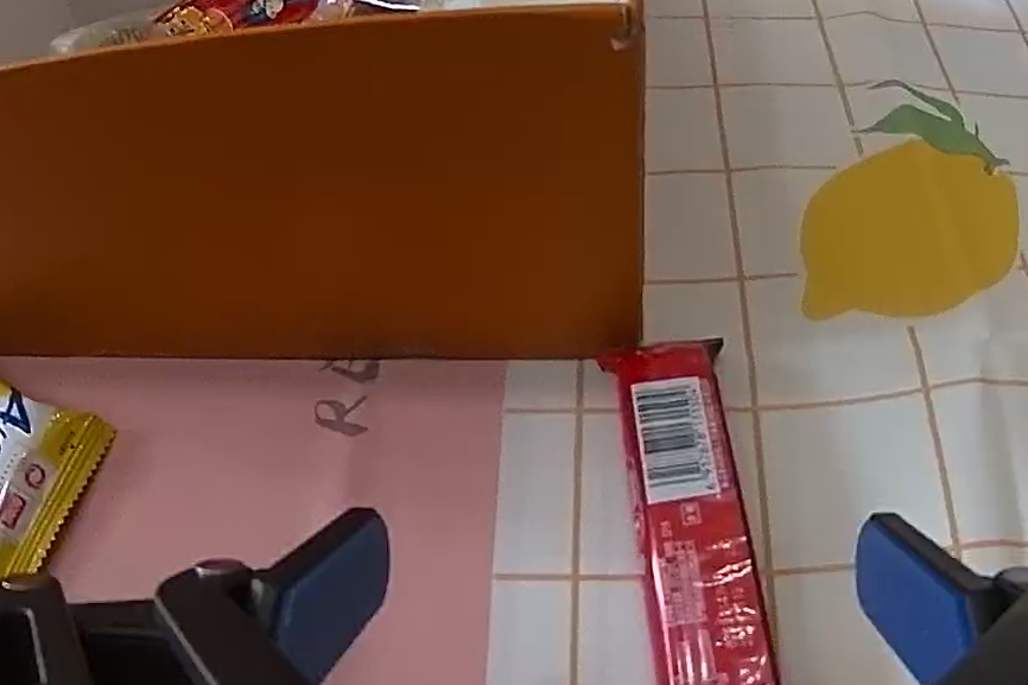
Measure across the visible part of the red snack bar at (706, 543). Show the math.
Physical size ≈ 2.7 cm
Endpoints: (640, 555), (751, 536)
Size in pixels = √((751 - 640)² + (555 - 536)²) = 113 px
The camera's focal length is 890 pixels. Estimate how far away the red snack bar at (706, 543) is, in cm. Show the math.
Depth = focal length · physical size / size in pixels = 890 · 2.7 / 113 = 21.3 cm
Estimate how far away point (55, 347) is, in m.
0.252
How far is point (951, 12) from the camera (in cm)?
37.1
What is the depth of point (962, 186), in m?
0.299
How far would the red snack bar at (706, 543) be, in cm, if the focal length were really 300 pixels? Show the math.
Depth = focal length · physical size / size in pixels = 300 · 2.7 / 113 = 7.2 cm
